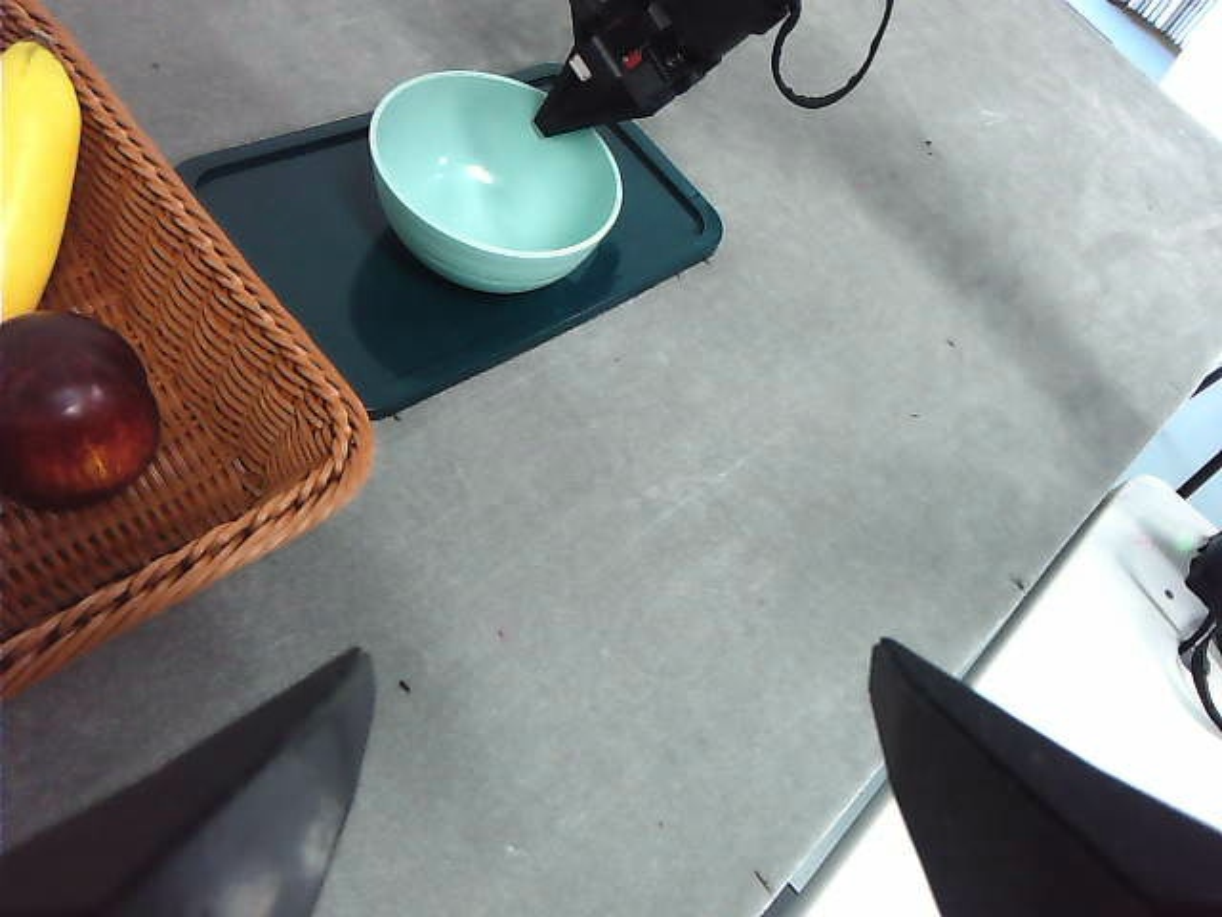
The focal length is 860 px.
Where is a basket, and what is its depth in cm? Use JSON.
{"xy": [264, 453], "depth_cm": 34.1}
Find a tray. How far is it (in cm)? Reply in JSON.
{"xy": [405, 333], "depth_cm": 41.4}
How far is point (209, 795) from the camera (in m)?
0.083
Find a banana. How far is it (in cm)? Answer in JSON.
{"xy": [41, 109], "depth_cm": 32.7}
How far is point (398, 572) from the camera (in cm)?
35.7
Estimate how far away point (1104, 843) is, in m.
0.073
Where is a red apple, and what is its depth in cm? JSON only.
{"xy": [79, 405], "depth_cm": 28.2}
